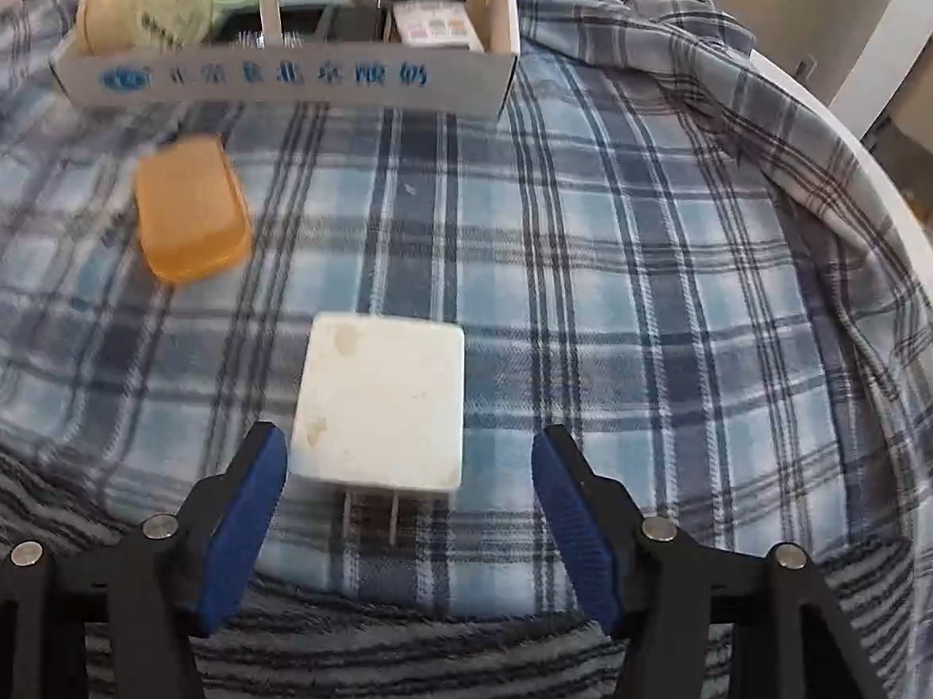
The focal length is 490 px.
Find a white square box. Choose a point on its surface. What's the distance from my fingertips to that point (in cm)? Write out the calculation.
Where the fingertips would meet: at (408, 440), depth: about 12.9 cm
White square box: at (382, 383), depth: about 13.0 cm
Ahead = object depth - fingertip depth = 13.0 - 12.9 = 0.1 cm
Right of the fingertips: about -0.7 cm
Down from the fingertips: about -1.6 cm
Distance = sqrt(ahead^2 + right^2 + down^2) = sqrt(0.1^2 + (-0.7)^2 + (-1.6)^2) = 1.7 cm
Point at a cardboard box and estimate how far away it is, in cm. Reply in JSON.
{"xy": [461, 82], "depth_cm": 20.0}
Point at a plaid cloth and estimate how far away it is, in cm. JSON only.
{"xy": [668, 265], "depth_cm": 18.2}
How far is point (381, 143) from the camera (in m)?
0.21
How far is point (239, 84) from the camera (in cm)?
20.6
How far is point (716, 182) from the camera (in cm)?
20.9
